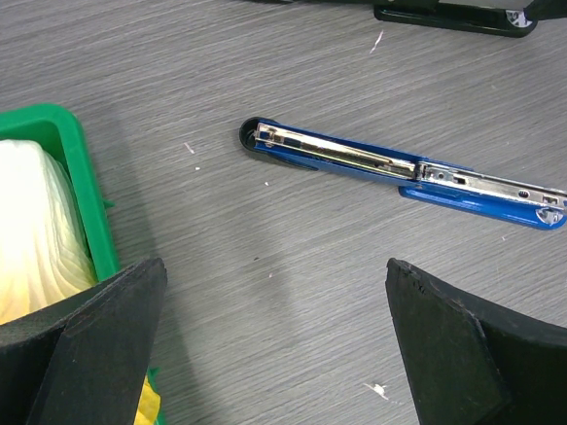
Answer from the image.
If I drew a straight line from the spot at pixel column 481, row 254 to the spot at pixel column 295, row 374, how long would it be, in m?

0.186m

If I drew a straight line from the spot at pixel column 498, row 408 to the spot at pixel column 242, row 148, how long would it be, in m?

0.262m

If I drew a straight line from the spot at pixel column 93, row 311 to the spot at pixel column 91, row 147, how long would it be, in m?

0.237m

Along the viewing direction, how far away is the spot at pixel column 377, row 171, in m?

0.298m

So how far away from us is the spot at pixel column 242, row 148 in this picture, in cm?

30.8cm

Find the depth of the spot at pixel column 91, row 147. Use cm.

29.2cm

